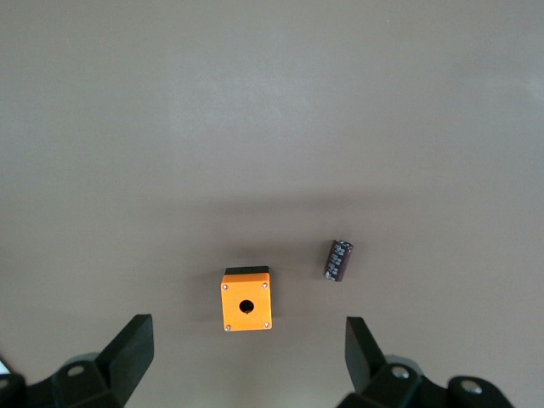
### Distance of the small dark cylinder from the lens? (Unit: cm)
I'd estimate 52.4 centimetres.

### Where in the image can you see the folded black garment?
There isn't a folded black garment in this view.

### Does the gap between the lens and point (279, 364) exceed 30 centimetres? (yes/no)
yes

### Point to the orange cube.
(246, 300)

